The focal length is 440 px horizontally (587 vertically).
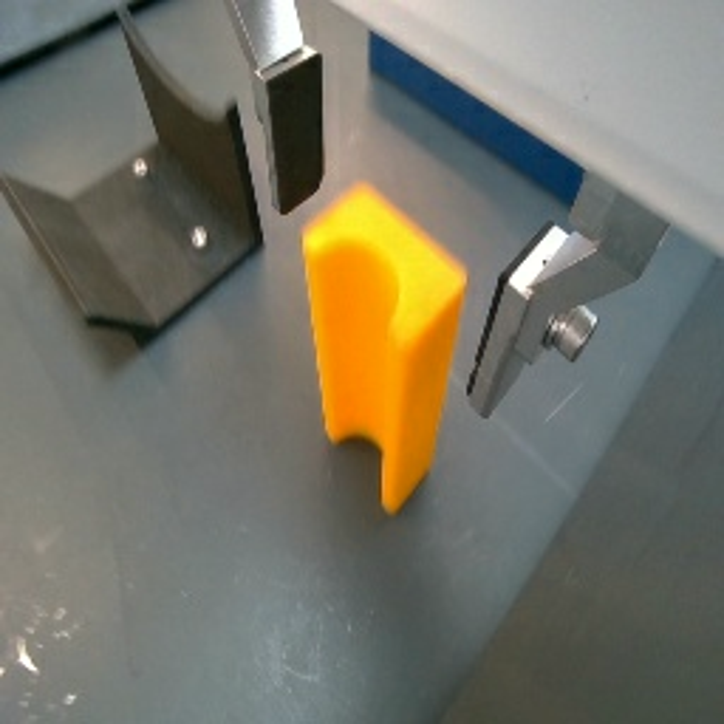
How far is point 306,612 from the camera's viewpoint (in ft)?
0.621

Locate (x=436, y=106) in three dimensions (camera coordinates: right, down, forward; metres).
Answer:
(0.064, -0.149, 0.338)

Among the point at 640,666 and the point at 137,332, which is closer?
the point at 640,666

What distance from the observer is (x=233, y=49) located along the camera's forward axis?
1.299 feet

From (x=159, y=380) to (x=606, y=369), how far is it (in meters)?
0.244

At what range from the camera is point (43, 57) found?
398 millimetres

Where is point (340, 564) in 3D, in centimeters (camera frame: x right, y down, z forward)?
(-0.6, 6.7, 19.8)

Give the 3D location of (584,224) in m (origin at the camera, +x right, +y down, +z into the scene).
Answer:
(0.046, -0.021, 0.088)

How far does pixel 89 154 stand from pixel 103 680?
0.935 ft

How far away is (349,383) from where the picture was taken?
0.627 feet

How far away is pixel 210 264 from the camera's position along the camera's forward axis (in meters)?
0.271

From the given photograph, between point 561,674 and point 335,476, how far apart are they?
0.111 metres

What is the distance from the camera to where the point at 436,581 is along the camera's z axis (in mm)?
193

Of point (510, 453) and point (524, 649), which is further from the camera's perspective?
point (510, 453)

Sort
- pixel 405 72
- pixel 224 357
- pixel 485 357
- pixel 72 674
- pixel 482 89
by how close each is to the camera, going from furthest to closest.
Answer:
pixel 405 72, pixel 224 357, pixel 72 674, pixel 485 357, pixel 482 89

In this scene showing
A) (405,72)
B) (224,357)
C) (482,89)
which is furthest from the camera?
(405,72)

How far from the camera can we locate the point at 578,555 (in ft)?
0.580

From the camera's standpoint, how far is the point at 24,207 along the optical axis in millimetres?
251

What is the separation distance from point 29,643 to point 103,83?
34.0 cm

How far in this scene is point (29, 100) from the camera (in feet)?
1.208

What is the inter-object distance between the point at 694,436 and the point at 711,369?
0.125 ft

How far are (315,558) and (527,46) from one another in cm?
17.1

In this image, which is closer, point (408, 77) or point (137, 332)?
point (137, 332)
